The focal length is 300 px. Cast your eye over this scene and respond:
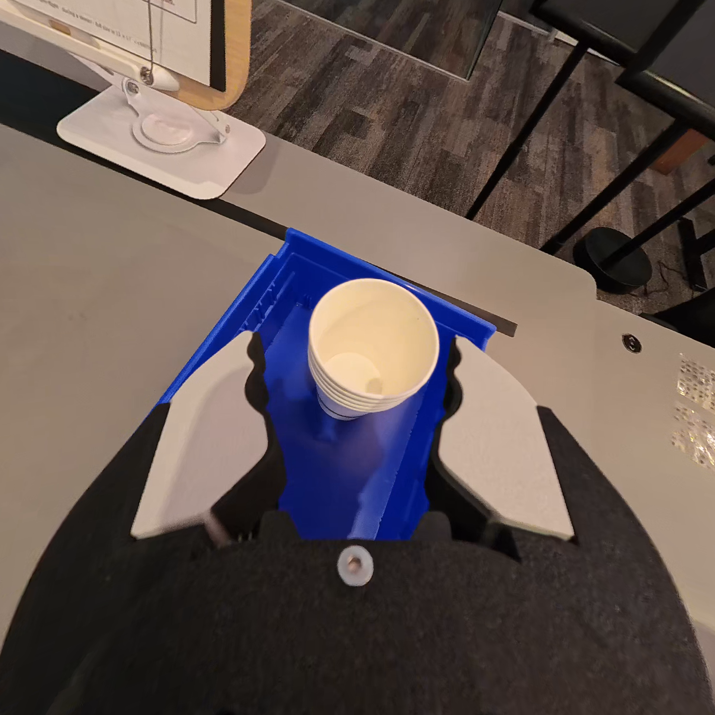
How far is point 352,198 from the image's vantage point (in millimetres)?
444

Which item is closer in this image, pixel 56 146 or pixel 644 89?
pixel 56 146

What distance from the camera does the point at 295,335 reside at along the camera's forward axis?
34.5cm

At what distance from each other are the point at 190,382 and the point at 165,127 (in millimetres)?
498

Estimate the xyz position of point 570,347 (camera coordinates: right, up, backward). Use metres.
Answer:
(0.297, 0.014, -0.418)

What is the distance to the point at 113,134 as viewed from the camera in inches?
15.72

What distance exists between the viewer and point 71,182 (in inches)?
14.37

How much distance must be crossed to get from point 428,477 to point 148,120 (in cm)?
57.1

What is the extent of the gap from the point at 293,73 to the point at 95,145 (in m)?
1.921

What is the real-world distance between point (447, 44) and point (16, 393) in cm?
320.6

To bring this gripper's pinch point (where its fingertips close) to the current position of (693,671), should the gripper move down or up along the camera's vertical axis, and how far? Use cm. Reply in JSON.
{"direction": "down", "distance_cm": 5.4}

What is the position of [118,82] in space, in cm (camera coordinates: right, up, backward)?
(-31.6, 36.3, -39.7)

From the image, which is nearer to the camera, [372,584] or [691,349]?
[372,584]

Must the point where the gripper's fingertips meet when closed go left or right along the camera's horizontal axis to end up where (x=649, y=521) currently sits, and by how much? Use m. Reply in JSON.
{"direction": "right", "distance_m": 0.368}

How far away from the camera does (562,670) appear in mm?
39

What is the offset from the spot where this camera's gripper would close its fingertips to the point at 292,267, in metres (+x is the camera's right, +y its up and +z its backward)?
(-0.066, 0.082, -0.165)

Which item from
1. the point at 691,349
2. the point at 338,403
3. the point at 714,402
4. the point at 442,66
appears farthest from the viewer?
the point at 442,66

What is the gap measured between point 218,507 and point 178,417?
0.103 feet

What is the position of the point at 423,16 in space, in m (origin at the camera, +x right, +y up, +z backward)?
(0.510, 2.629, -2.316)

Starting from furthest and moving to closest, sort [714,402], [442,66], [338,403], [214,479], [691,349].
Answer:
[442,66], [691,349], [714,402], [338,403], [214,479]

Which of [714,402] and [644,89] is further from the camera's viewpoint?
[714,402]

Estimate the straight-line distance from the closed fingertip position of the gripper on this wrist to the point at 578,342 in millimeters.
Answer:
421

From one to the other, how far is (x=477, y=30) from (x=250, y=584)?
12.039 feet

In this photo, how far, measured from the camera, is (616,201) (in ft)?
6.032

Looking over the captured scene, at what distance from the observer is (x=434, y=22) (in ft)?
7.593

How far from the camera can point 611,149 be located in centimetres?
206.0

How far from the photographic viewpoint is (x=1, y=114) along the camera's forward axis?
382 mm
